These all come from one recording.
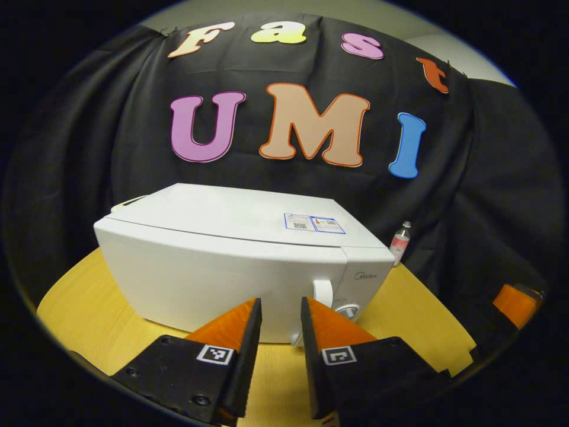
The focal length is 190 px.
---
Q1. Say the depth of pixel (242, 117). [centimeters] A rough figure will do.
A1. I'd say 52 centimeters.

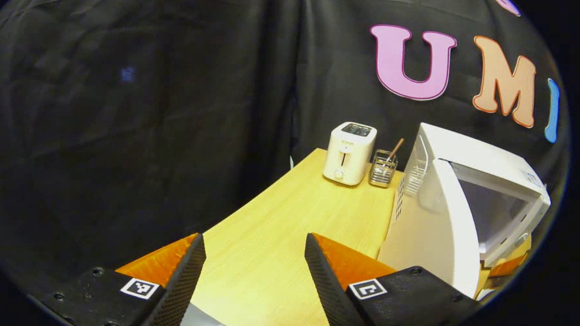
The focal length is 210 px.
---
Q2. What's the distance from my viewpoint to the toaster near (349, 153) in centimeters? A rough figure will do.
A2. The toaster near (349, 153) sits about 56 centimeters away.

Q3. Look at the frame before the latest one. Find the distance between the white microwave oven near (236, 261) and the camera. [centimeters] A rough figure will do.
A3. 17 centimeters or so.

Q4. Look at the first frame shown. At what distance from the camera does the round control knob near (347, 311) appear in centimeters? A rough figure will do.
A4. Around 21 centimeters.

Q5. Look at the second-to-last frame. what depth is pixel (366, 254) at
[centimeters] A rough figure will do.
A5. It's roughly 19 centimeters from the lens.

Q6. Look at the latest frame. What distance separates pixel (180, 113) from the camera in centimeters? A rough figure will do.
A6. It's about 42 centimeters away.

